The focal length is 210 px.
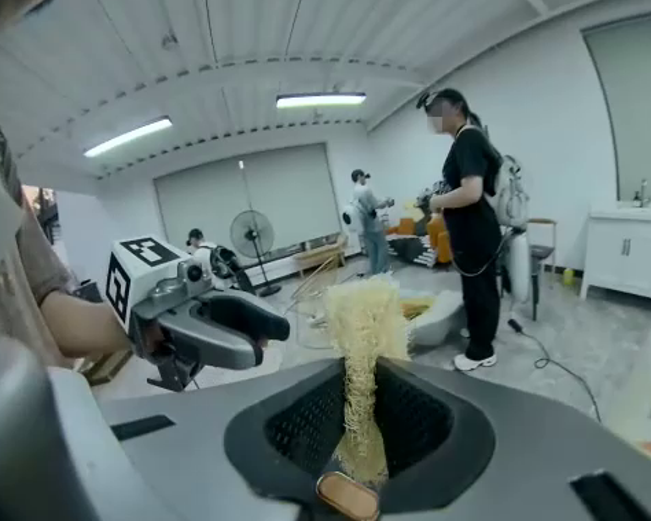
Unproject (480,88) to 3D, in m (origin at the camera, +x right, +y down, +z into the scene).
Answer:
(1.857, -2.232, 1.709)

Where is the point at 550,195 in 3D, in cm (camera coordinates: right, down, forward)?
(238.8, -71.8, 139.5)

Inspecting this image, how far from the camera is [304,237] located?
15.031 feet

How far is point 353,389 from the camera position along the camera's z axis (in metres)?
0.10

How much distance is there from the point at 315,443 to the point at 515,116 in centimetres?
308.7

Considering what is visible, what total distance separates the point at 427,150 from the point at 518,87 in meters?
1.67

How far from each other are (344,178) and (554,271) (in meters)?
4.12

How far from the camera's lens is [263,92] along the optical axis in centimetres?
252.8

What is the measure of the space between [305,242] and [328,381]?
455.3 centimetres

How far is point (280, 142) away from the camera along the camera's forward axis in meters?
3.94

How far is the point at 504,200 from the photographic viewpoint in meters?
0.78

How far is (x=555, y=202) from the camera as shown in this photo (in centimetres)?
135.7

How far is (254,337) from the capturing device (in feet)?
0.72

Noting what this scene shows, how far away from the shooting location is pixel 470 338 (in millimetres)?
1053

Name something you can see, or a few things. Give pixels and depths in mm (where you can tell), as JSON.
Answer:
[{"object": "sponge", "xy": [364, 322], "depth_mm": 97}, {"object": "knob", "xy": [348, 498]}]

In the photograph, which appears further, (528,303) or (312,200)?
(312,200)

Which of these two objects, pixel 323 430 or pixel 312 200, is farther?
pixel 312 200

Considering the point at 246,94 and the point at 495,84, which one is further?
the point at 246,94
